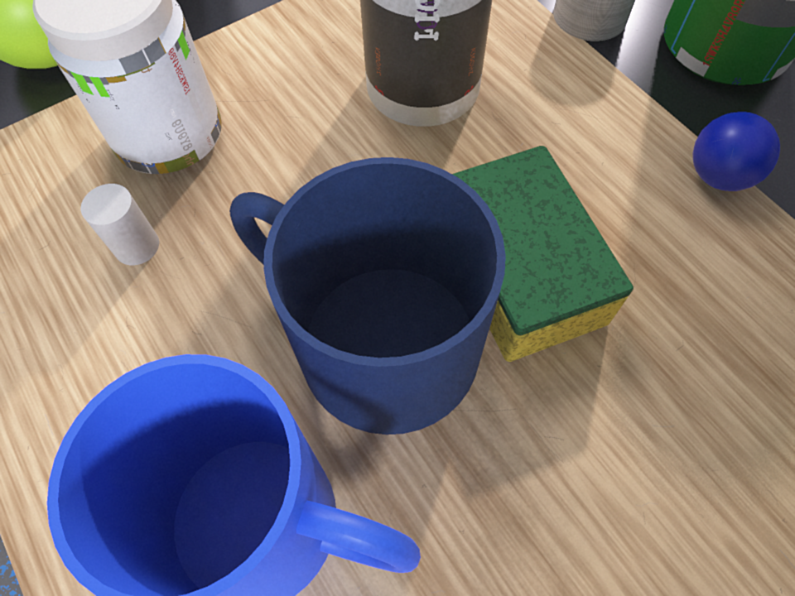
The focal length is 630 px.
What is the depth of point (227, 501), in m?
0.267
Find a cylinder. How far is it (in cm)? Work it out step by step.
Pixel: (120, 223)
Endpoints: (95, 188), (144, 261)
Span in the image = √((144 − 95)² + (261 − 188)²) = 88 px
Physical span ≈ 4.3 cm
Depth = focal length × physical span / span in the image = 630 × 4.3 / 88 = 30.8 cm
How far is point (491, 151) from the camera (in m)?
0.354
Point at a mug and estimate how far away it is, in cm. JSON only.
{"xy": [201, 490], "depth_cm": 26.9}
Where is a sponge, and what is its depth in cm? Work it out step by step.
Pixel: (546, 256)
Endpoints: (505, 157), (573, 338)
Span in the image = √((573 − 505)² + (338 − 157)²) = 193 px
Physical span ≈ 9.2 cm
Depth = focal length × physical span / span in the image = 630 × 9.2 / 193 = 30.0 cm
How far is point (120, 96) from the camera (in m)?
0.292
